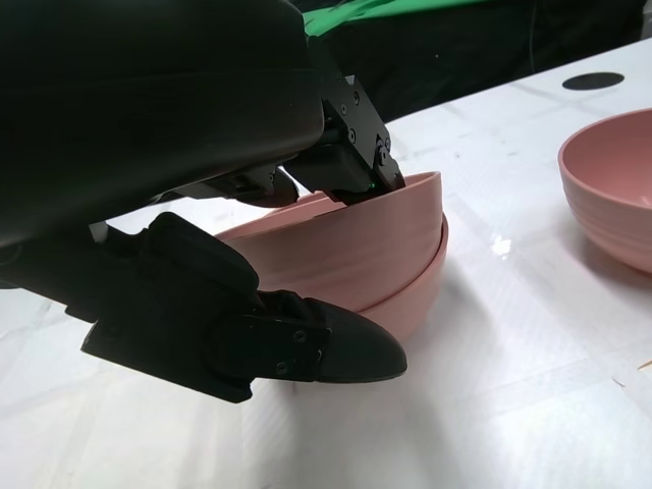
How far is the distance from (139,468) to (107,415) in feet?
0.163

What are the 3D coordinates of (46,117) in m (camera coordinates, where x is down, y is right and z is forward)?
(-0.017, -0.038, 0.053)

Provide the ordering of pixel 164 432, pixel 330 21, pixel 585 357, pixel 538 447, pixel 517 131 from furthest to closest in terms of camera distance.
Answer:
pixel 330 21
pixel 517 131
pixel 164 432
pixel 585 357
pixel 538 447

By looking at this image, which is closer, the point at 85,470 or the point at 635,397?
the point at 635,397

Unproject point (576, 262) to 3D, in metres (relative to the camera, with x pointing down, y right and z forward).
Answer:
(0.010, 0.143, 0.234)

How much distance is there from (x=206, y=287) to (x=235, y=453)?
13.2 centimetres

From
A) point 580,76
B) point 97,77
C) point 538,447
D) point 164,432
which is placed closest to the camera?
point 97,77

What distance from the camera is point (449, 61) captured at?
2.593ft

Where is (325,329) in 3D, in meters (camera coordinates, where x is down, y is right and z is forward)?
(0.022, -0.002, 0.105)

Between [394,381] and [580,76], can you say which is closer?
[394,381]

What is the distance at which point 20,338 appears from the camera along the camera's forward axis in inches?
12.62

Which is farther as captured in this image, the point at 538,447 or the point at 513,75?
the point at 513,75

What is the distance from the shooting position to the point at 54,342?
0.304 meters

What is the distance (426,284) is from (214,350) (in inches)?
3.94

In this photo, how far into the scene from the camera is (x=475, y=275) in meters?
0.247

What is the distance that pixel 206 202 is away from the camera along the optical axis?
0.453 metres

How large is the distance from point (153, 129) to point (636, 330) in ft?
0.722

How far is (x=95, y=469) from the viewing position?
20.1 centimetres

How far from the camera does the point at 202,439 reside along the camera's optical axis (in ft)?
0.657

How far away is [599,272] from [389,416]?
0.143 meters

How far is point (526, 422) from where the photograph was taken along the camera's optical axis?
6.56 inches

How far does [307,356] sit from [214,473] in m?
0.121

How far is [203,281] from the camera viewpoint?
0.092 m
